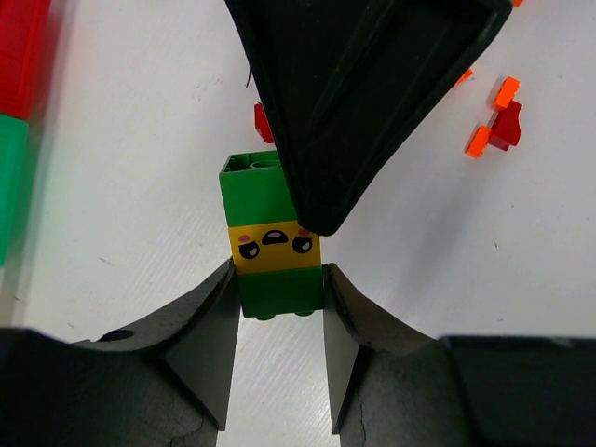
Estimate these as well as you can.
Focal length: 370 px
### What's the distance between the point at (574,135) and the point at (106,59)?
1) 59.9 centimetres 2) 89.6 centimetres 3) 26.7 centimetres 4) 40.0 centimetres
4)

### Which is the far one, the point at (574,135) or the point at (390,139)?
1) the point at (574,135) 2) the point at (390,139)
1)

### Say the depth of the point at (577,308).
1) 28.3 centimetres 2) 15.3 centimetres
1)

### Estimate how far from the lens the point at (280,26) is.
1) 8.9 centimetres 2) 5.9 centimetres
1)

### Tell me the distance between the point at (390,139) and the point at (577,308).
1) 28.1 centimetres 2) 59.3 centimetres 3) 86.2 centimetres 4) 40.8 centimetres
1)

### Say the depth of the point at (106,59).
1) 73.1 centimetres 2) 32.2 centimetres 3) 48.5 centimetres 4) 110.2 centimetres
2)

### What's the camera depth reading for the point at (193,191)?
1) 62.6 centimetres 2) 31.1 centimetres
2)

